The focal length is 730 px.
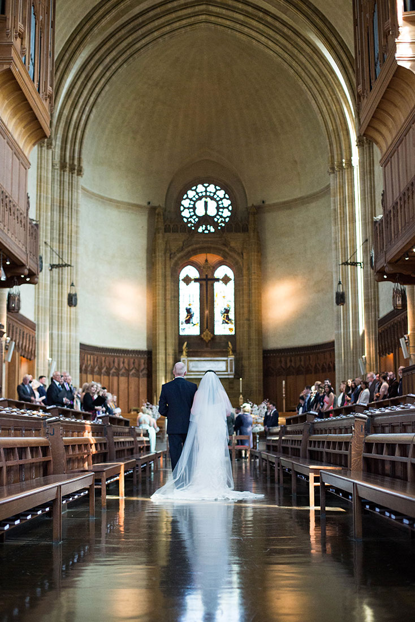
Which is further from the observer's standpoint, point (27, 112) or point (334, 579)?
point (27, 112)

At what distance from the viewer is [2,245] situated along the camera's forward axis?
41.4ft

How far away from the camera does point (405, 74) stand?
36.0ft

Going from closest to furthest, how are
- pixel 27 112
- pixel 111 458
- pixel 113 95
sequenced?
pixel 111 458 → pixel 27 112 → pixel 113 95

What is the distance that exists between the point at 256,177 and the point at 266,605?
2760cm

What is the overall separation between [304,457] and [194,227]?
67.5ft

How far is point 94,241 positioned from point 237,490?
1978cm

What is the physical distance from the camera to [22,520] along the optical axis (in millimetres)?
4398

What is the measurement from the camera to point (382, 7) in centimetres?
1181

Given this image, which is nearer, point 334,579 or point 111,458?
point 334,579

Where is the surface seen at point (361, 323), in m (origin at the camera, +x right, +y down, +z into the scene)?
(4.82, 0.39, 22.88)

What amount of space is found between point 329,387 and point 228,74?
1695cm

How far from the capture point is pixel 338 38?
73.7 feet

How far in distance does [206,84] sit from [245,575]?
2648cm

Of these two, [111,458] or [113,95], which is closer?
[111,458]

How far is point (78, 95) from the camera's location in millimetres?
24438

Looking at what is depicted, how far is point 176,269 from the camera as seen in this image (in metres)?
29.8

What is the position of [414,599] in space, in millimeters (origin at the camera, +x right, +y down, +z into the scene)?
(894, 1249, 3148)

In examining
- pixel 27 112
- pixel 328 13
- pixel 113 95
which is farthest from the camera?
pixel 113 95

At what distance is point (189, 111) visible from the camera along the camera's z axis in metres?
29.1

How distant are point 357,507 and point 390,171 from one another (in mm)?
9383

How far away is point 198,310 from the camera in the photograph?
30.0 m

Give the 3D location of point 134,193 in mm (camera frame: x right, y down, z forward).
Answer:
(-2960, -4755, 29438)
